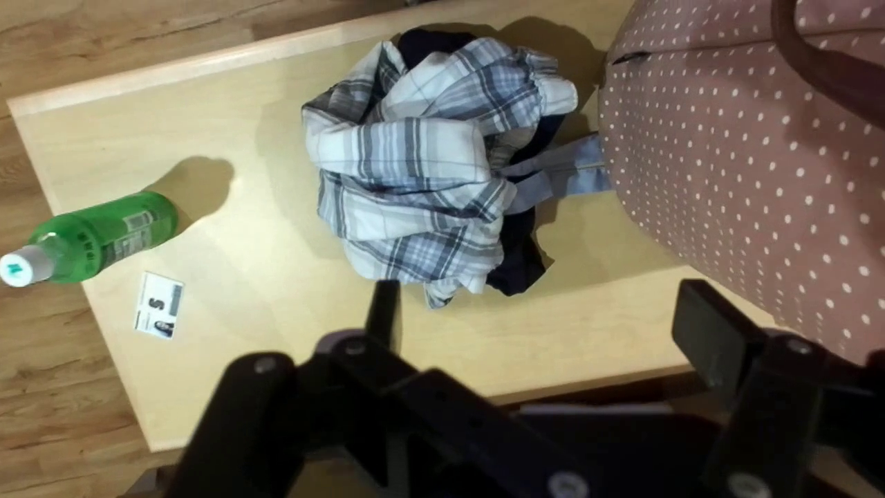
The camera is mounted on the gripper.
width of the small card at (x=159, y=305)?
~5.2 cm.

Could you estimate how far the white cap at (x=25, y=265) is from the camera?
~43.3 cm.

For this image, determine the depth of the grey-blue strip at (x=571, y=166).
~59.7 cm.

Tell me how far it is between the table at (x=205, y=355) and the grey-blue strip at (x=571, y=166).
~53.7 cm.

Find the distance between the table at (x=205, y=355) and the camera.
~68.4 cm.

